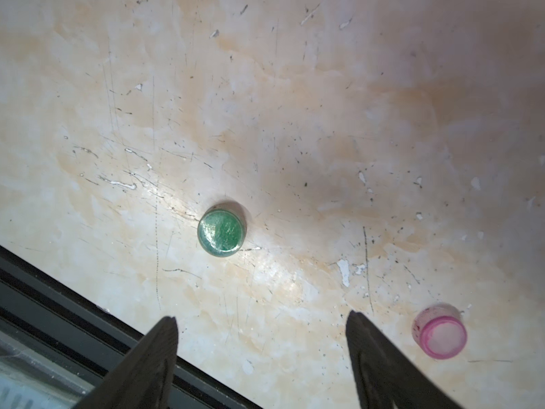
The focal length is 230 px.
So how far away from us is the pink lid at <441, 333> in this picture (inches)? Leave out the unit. 7.1
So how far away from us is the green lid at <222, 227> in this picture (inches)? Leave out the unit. 6.1
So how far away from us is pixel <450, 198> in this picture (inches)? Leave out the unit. 6.6
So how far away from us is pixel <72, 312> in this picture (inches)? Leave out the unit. 7.1
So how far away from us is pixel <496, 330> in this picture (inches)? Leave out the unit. 7.5
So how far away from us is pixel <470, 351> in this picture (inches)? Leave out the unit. 7.6
